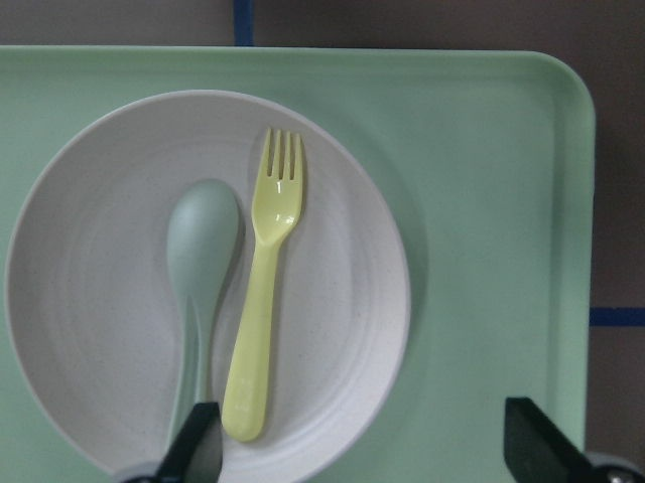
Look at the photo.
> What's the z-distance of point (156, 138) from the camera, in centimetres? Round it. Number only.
24
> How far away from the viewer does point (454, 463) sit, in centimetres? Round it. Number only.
25
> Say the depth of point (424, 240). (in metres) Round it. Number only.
0.25
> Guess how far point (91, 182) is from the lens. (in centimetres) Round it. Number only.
24
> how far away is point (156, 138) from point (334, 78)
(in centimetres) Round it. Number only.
10
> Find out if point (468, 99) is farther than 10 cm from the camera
Yep.
